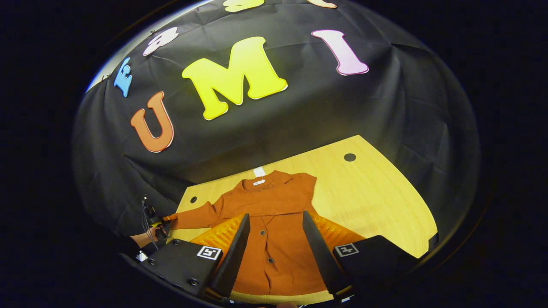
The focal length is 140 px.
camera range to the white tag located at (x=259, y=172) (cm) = 67
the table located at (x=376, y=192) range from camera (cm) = 36
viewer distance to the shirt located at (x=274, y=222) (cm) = 41
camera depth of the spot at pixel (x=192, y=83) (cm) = 41
